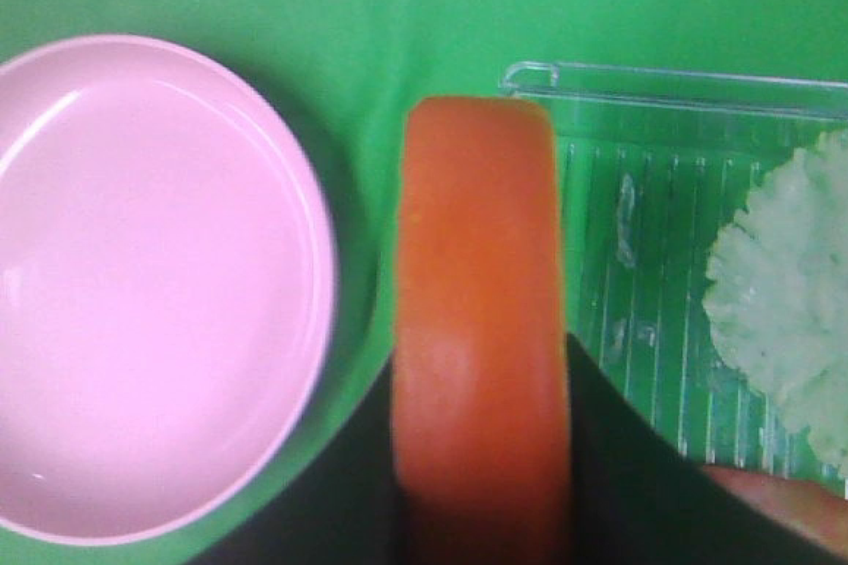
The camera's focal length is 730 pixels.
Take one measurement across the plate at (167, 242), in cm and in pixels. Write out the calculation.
Real span ~ 19.5 cm
Edges: (168, 43), (168, 530)
Span in pixels = 530 - 43 = 487 px
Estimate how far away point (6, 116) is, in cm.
33.6
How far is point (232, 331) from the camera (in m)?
0.315
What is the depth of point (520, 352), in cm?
7.9
